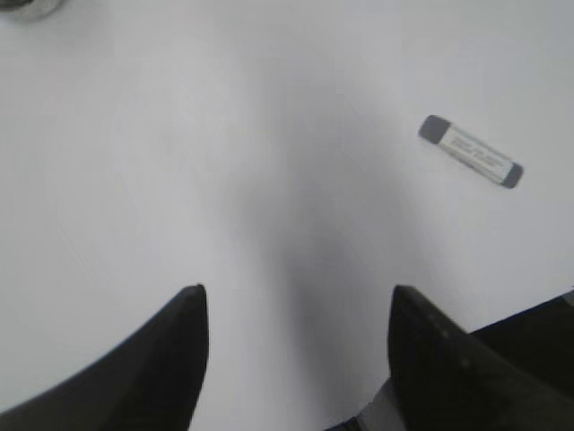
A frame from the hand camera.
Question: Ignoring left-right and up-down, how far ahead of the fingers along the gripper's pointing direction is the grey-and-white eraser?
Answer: Approximately 0.158 m.

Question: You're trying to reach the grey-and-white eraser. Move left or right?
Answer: Right.

